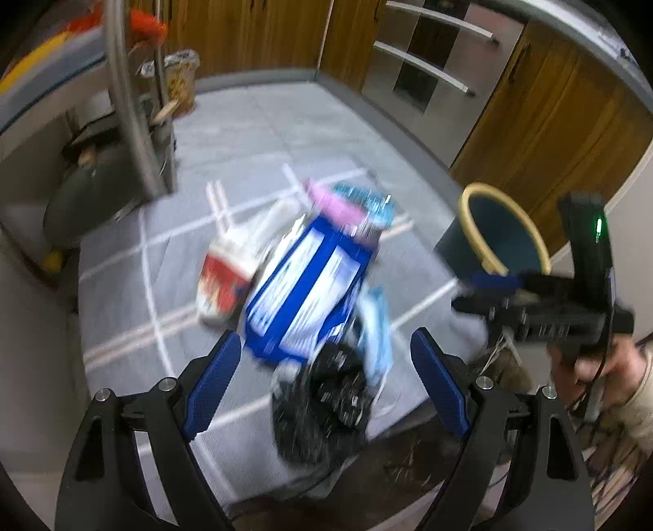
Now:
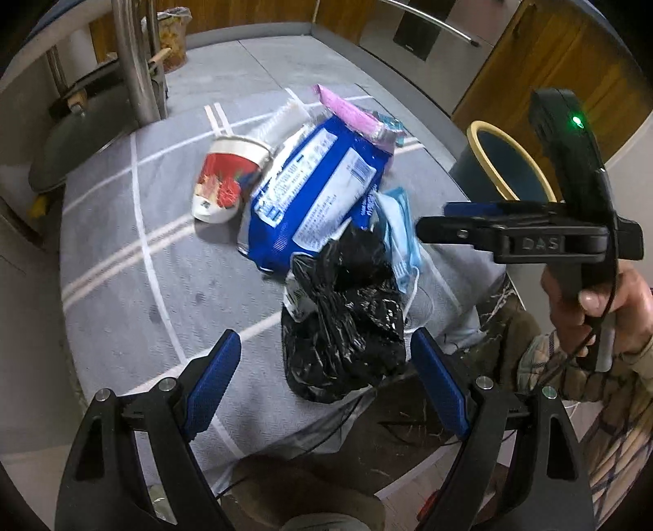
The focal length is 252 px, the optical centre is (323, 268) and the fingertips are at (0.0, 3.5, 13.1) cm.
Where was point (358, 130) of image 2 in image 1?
[342, 230]
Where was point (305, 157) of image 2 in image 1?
[293, 264]
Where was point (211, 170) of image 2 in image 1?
[211, 270]
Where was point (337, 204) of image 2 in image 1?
[319, 308]
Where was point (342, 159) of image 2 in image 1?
[326, 264]
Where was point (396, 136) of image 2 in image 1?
[382, 227]
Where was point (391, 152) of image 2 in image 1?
[376, 245]
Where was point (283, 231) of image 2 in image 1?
[271, 338]
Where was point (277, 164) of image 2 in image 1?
[268, 272]
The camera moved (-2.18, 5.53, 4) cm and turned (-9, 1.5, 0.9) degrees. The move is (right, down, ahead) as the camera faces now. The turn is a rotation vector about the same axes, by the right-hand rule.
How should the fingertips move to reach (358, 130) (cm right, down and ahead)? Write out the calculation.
Same point in image 1: (342, 230)
Lens distortion: too large to triangulate
Depth: about 24.3 cm
Right of the camera: about 3.7 cm
Down from the camera: about -15.0 cm
Offset = (right, down, depth) - fingertips = (3.7, -15.0, 24.3) - (0.0, 3.5, 13.1) = (3.7, -18.5, 11.2) cm
Between the fingers? no
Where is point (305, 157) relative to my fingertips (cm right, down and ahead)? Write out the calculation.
Same point in image 1: (293, 264)
Lens distortion: too large to triangulate
Depth: about 20.5 cm
Right of the camera: about -1.6 cm
Down from the camera: about -9.6 cm
Offset = (right, down, depth) - fingertips = (-1.6, -9.6, 20.5) - (0.0, 3.5, 13.1) = (-1.6, -13.1, 7.4) cm
Between the fingers? no
